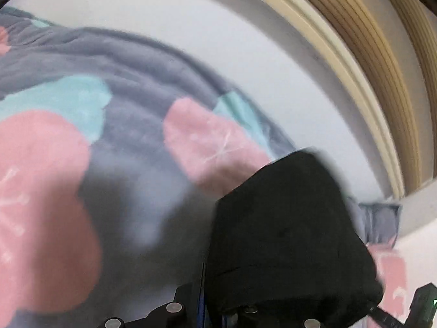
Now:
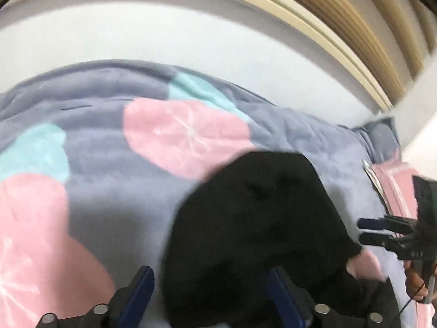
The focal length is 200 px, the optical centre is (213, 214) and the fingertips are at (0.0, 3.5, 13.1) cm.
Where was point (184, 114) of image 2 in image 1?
[221, 132]
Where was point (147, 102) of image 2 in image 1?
[195, 106]
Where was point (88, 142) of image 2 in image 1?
[128, 115]
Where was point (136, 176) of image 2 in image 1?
[159, 169]
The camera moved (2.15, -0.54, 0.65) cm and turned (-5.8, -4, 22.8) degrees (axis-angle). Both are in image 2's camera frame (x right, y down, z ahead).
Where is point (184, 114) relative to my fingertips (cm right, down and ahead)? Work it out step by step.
Same point in image 1: (221, 132)
Lens distortion: too large to triangulate
Depth ≈ 28.8 cm
Right of the camera ≈ -4.7 cm
Down from the camera ≈ -15.8 cm
From the fingertips = (right, down, depth) - fingertips = (-4.7, -15.8, 28.8) - (0.0, 3.5, 13.1) = (-4.7, -19.3, 15.7) cm
Between the fingers? no
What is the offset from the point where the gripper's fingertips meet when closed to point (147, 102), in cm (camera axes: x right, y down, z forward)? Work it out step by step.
Same point in image 1: (195, 106)
Lens distortion: too large to triangulate
Depth ≈ 26.6 cm
Right of the camera ≈ -10.3 cm
Down from the camera ≈ -17.4 cm
From the fingertips = (right, down, depth) - fingertips = (-10.3, -17.4, 26.6) - (0.0, 3.5, 13.1) = (-10.3, -20.9, 13.5) cm
Between the fingers? no
